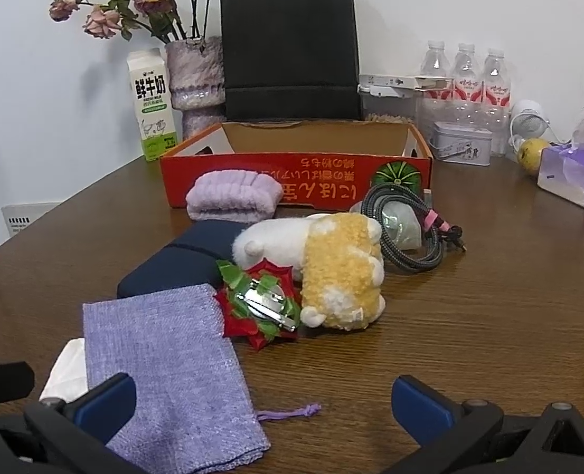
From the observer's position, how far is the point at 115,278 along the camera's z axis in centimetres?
35.0

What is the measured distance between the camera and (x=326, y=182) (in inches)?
17.55

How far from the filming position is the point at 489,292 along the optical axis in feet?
1.001

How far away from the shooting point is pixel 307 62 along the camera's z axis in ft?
2.190

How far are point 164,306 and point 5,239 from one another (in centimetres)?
139.4

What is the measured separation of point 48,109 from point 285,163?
0.904 m

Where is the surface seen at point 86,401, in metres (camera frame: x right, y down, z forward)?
(-0.057, 0.045, 0.091)

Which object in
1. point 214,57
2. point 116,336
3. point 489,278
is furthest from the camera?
point 214,57

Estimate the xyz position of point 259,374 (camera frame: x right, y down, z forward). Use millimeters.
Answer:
(-20, 87, 236)

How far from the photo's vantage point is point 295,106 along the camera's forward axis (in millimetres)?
710

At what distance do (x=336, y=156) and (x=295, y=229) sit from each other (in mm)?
155

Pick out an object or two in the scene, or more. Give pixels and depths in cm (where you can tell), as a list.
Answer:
- coiled grey braided cable [410,231]
- flat lilac woven drawstring pouch [169,369]: 22.5 cm
- metal clip [257,306]: 25.3 cm
- dark navy zippered case [178,262]: 31.2 cm

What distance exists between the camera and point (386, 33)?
708mm

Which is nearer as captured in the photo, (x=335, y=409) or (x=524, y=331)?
(x=335, y=409)

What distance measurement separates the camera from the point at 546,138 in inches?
25.90

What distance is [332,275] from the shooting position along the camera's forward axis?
0.829ft

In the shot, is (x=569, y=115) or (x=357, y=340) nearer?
(x=357, y=340)

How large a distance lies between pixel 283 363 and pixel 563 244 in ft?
1.185
